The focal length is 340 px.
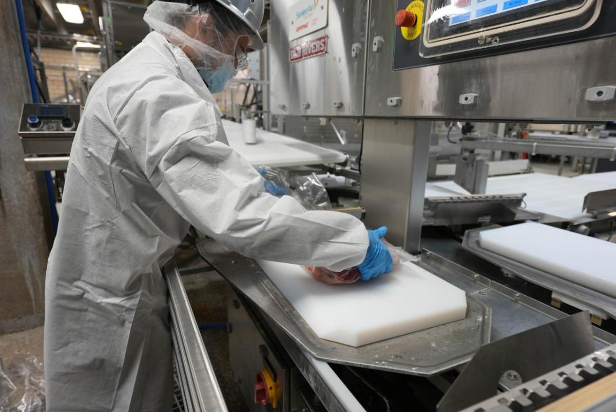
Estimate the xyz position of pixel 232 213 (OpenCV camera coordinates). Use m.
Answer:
(-0.15, 0.01, 0.67)

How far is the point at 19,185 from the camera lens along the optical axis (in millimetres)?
1849

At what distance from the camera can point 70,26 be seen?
4789mm

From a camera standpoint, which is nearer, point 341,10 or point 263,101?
point 341,10

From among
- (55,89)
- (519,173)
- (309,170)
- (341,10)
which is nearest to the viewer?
(341,10)

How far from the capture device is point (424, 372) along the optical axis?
57 centimetres

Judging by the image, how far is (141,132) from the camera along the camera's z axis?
73 centimetres

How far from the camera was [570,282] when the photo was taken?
834 mm

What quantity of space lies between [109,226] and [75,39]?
16.8 ft

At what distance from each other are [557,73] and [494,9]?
0.58 feet

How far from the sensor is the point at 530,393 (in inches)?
16.6

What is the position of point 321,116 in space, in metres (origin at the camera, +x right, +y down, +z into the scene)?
(0.06, -0.37, 1.38)

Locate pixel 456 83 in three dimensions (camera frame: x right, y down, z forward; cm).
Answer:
(35, -29, 79)

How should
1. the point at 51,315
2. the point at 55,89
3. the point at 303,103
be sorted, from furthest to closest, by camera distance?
the point at 55,89
the point at 303,103
the point at 51,315

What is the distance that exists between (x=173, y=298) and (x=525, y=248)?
0.98 metres

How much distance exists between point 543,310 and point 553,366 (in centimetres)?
26

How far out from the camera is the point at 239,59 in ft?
3.87

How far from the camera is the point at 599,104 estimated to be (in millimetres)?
569

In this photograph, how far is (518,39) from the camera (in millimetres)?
646

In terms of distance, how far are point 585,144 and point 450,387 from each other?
1.85 meters

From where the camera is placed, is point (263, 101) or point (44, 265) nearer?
point (44, 265)

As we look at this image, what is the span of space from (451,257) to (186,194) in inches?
35.2
